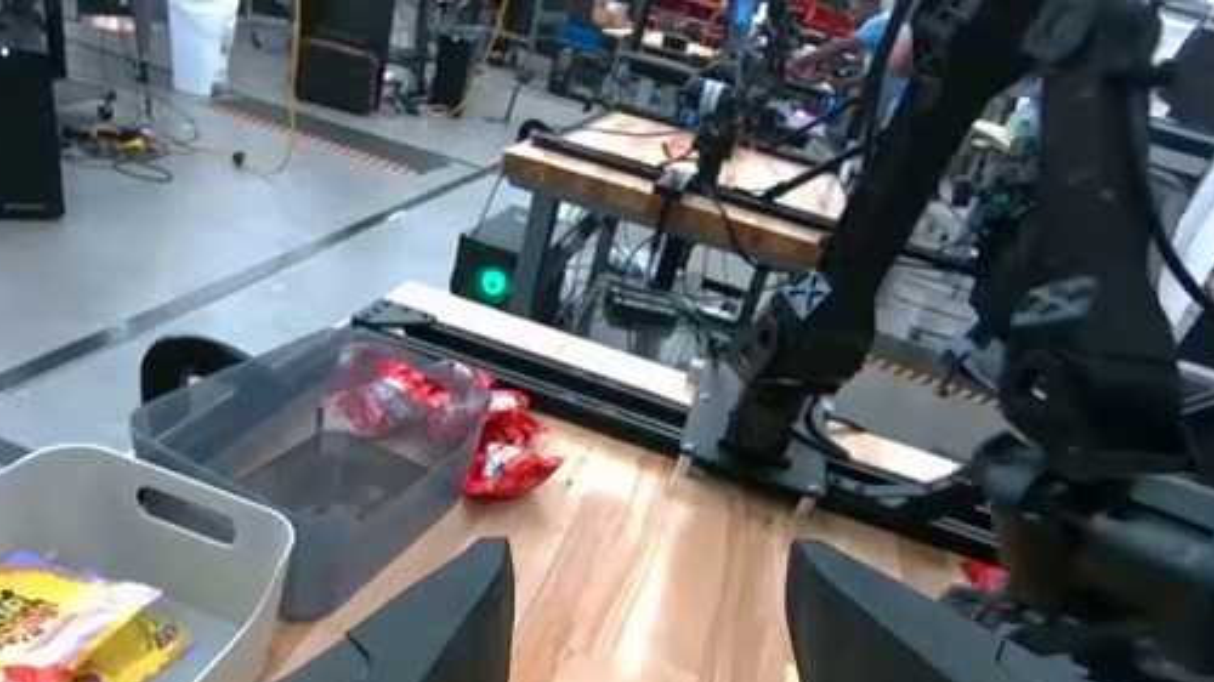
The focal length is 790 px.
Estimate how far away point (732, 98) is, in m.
1.580
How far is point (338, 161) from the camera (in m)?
4.422
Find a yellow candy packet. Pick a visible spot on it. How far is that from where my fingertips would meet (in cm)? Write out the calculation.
Where the fingertips would meet: pixel (660, 581), depth ≈ 11.0 cm
Yellow candy packet: pixel (142, 646), depth ≈ 36.8 cm
Forward = object depth - fingertip depth = 36.8 - 11.0 = 25.8 cm
Right of the fingertips ≈ -22.0 cm
Down from the fingertips ≈ 7.7 cm
Total distance = sqrt(forward^2 + right^2 + down^2) = sqrt(25.8^2 + (-22.0)^2 + 7.7^2) = 34.8 cm
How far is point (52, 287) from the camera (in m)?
2.469
